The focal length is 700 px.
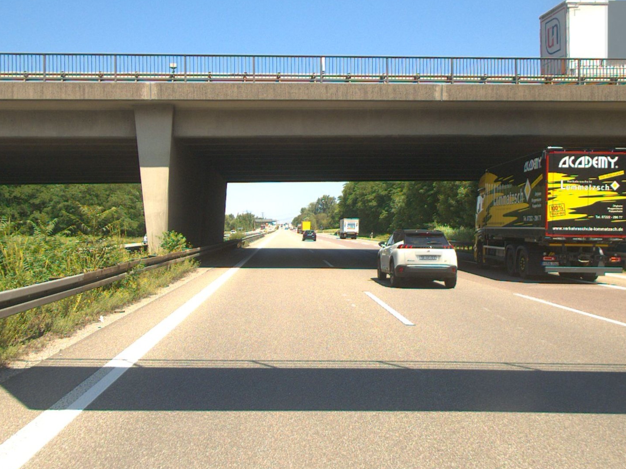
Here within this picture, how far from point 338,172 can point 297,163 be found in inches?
254

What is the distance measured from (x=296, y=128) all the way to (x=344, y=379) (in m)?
20.3

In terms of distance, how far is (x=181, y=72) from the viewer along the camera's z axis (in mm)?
24994

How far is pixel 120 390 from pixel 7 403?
3.34ft

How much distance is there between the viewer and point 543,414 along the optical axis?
594cm

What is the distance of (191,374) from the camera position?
24.3ft

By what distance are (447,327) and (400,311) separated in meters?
2.01

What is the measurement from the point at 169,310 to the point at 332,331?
12.9 ft

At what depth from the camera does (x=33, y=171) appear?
1651 inches

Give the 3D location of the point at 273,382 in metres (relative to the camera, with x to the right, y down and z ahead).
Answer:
(-0.40, 1.41, 7.00)

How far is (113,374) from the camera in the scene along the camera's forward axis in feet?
24.1

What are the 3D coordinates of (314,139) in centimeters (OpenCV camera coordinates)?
(7, -382, 2953)

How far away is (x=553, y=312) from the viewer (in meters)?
13.7

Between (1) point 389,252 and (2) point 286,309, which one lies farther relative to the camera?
(1) point 389,252

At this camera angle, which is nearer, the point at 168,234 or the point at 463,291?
the point at 463,291

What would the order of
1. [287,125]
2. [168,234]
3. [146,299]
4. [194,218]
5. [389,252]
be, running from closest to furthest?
[146,299] → [389,252] → [168,234] → [287,125] → [194,218]

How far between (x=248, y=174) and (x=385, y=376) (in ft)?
129

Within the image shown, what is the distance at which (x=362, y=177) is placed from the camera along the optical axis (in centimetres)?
4971

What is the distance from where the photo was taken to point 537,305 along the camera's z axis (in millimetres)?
14762

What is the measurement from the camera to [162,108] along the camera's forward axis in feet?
84.3

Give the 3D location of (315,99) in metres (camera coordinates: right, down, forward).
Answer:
(0.09, -4.67, 25.42)

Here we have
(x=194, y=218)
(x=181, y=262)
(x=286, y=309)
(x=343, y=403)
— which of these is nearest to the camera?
(x=343, y=403)

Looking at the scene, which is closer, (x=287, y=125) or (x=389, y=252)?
(x=389, y=252)
